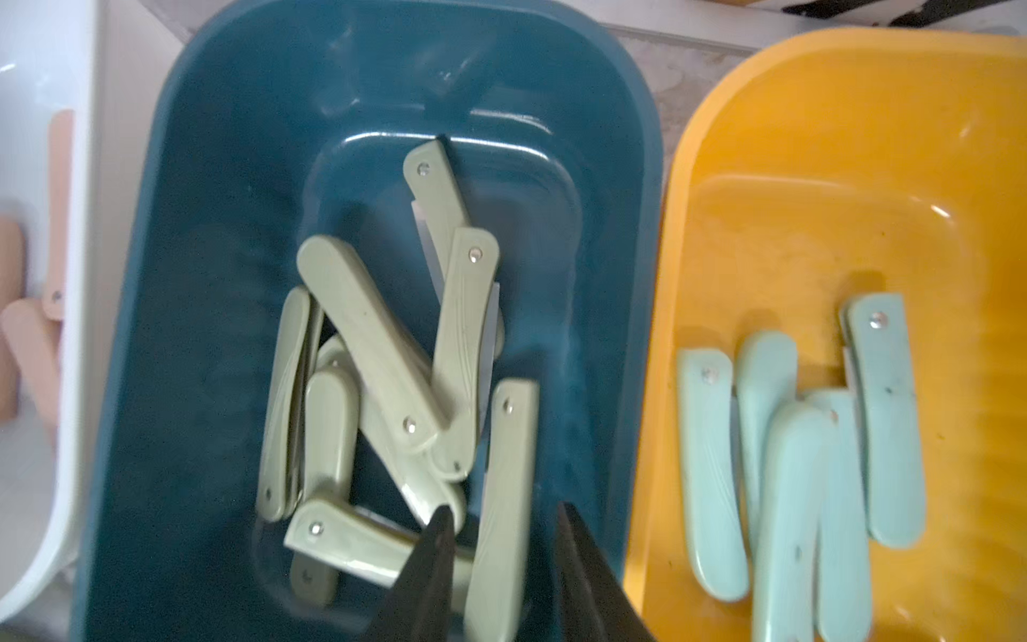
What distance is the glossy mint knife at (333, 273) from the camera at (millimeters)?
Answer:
Its depth is about 151 millimeters.
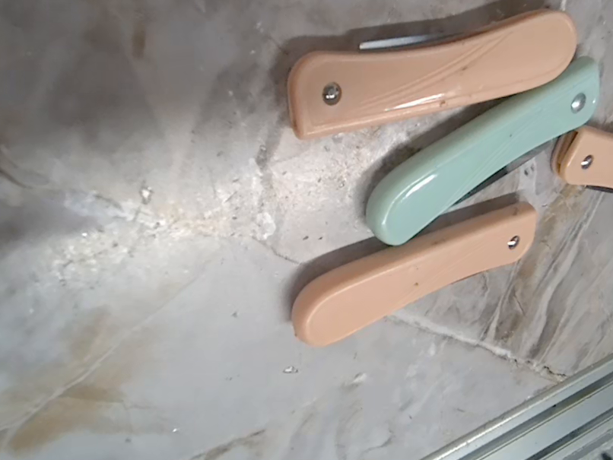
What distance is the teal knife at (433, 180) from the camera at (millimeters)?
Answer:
Its depth is about 167 millimeters.
